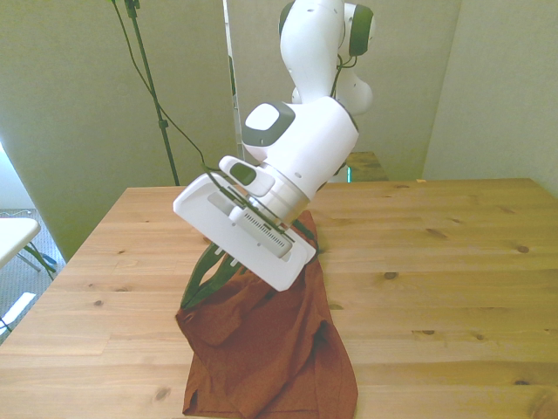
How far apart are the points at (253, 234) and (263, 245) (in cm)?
2.3
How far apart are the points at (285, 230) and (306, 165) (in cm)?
9.6
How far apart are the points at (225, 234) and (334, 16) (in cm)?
45.2
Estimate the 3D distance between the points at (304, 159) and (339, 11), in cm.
33.6
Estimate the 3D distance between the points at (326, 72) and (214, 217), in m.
0.36
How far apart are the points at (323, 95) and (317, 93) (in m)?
0.01
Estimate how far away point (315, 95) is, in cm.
64.8
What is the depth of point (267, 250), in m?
0.48
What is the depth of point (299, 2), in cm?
73.7
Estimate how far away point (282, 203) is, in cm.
45.1
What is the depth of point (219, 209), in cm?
45.5
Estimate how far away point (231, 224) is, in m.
0.46
